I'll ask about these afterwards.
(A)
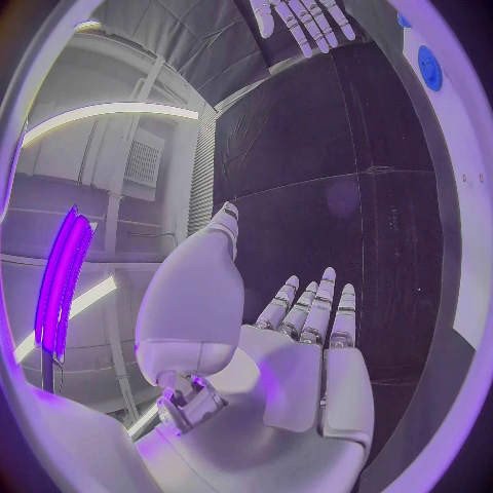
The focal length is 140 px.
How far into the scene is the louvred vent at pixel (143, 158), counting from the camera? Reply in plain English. Roughly 63.7 inches.
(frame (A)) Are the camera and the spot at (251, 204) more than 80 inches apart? no
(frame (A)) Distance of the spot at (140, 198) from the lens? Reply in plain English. The depth is 66.5 inches.
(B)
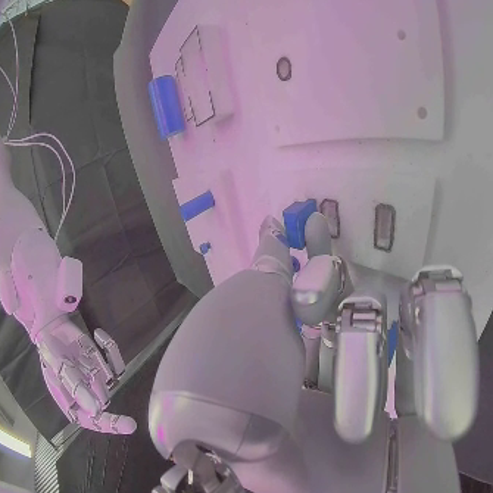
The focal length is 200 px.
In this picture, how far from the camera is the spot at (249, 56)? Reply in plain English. Estimated at 5.0 inches.
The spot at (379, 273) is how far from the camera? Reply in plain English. The depth is 4.3 inches.
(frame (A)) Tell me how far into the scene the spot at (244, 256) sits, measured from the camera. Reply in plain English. The camera is 34.1 inches from the spot at (244, 256).
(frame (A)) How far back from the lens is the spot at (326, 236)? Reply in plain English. It's about 22.9 inches away.
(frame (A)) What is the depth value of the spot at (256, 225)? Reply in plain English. It's 32.4 inches away.
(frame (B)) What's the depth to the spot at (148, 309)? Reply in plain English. 50.2 inches or so.
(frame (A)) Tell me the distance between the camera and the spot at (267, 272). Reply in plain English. The spot at (267, 272) sits about 30.0 inches away.
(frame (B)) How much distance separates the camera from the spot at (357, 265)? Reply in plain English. Around 4.8 inches.
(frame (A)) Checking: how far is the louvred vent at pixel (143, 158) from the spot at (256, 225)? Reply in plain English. Straight line: 83.0 inches.
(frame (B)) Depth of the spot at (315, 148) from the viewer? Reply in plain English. Roughly 4.7 inches.
